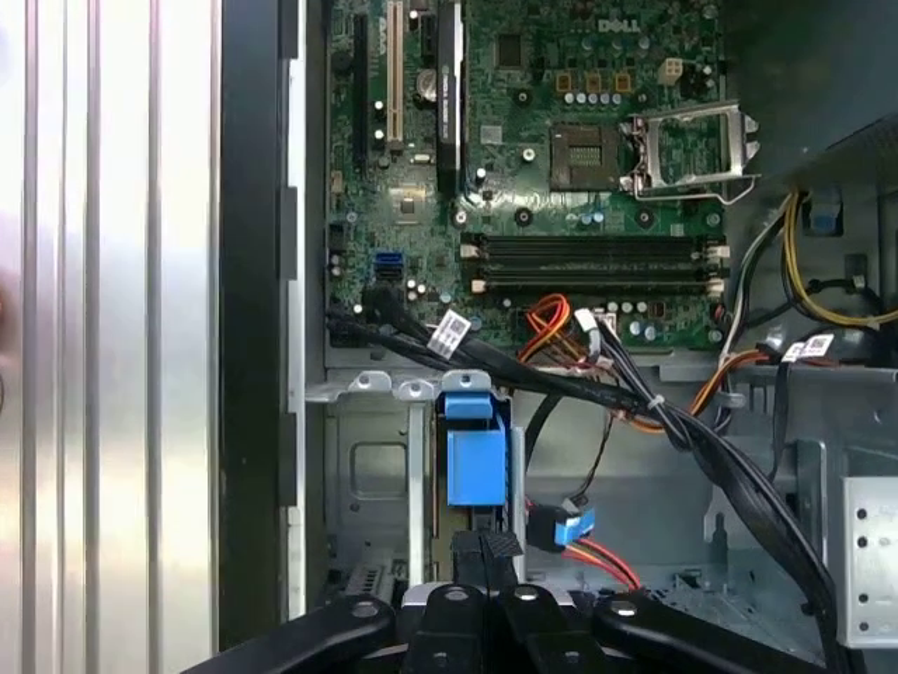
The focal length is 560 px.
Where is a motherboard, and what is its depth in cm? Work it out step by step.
Pixel: (528, 146)
Edge pixels: (330, 175), (741, 175)
Size in pixels = 741 - 330 = 411 px
True size ≈ 24.3 cm
Distance = focal length × true size / size in pixels = 560 × 24.3 / 411 = 33.1 cm
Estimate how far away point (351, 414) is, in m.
0.354
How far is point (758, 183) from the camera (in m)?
0.323
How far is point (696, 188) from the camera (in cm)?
33.6
